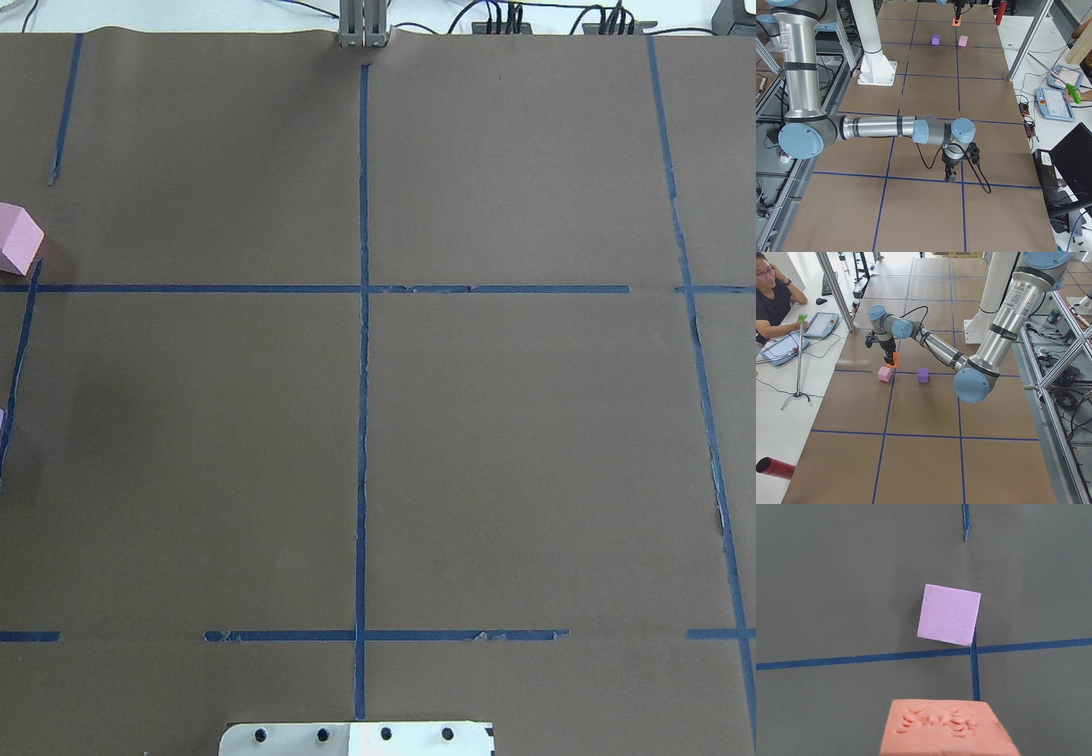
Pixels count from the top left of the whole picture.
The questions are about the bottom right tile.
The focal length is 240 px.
nearer the camera, the pink block seen at column 949, row 614 or pixel column 907, row 733	pixel column 907, row 733
range pixel column 803, row 657 to the pink block seen at column 949, row 614 (centimetres)	21.7
pixel column 779, row 700 distance to camera (centimetres)	34.8
spatial distance pixel column 779, row 700 to pixel column 907, row 733 (centimetres)	30.7
distance from camera to pixel column 913, row 584 (centimetres)	32.7
estimated depth of pixel column 803, row 657 (centimetres)	34.1
distance pixel column 1063, row 727 to pixel column 913, row 584 (centimetres)	29.1
